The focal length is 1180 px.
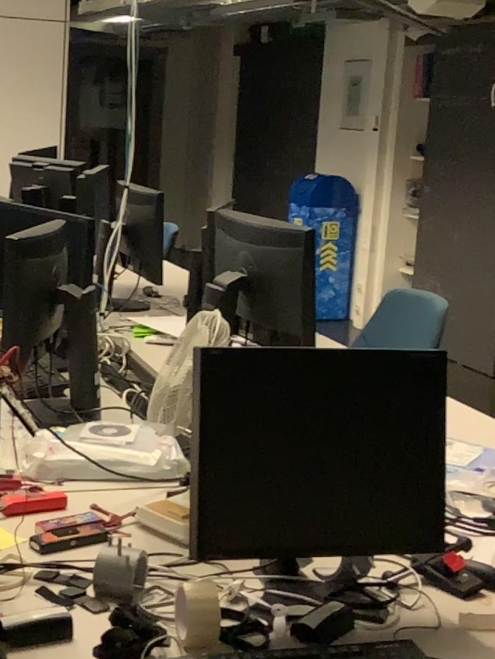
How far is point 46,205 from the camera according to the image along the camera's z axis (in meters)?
3.84

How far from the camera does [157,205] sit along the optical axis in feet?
15.4

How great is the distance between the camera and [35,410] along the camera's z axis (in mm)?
2779

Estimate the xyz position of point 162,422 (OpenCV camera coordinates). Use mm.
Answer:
(-200, 217, 2781)

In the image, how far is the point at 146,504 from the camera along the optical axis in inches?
93.0

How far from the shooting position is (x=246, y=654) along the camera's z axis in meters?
1.78

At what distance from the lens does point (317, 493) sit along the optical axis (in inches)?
77.7

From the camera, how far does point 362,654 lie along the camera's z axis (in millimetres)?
1810

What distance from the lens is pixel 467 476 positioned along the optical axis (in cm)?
275

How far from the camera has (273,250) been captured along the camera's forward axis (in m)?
3.17
